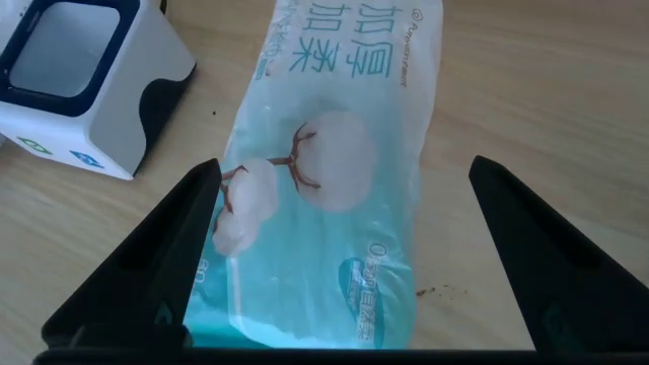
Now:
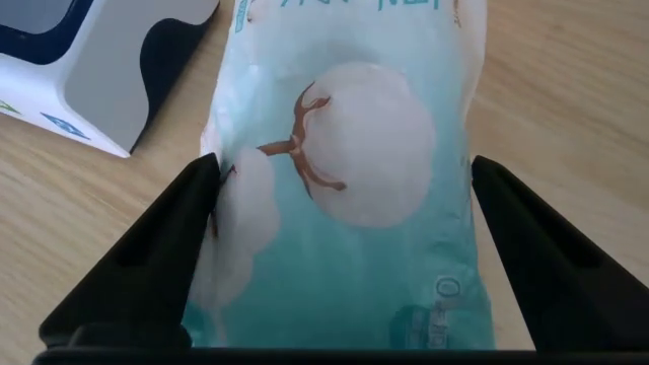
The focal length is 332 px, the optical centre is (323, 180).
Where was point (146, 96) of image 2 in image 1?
[144, 134]
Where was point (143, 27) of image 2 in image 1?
[141, 85]
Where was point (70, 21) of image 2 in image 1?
[93, 86]
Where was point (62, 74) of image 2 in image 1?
[87, 121]
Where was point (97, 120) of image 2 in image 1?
[110, 152]
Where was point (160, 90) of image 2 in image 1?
[154, 130]
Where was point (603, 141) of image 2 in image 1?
[477, 141]
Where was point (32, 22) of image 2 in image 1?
[67, 89]
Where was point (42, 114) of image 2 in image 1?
[70, 151]
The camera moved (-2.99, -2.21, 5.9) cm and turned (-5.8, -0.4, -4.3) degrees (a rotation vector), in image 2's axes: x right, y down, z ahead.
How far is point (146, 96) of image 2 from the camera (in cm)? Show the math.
Same point in image 1: (144, 134)
Lens distortion: small
Without the rotation = (144, 134) rotated by (5.8, 0.4, 4.3) degrees = (148, 86)
Shift in y = 86 - 96 = -10 px
Pixels from centre = 86 - 180 = -94 px
Depth = (focal length * move down - pixels from centre * move ahead) / shift = (332 * (-2.21) - (-94) * 5.9) / (-10) = (-733.72 - (-554.6)) / (-10) = -179.12 / (-10) = 17.9 cm
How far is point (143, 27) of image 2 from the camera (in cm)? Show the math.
Same point in image 1: (141, 85)
Lens distortion: small
Without the rotation = (141, 85) rotated by (5.8, 0.4, 4.3) degrees = (146, 34)
Shift in y = 34 - 27 = 7 px, too small to triangulate
Depth: about 15.8 cm
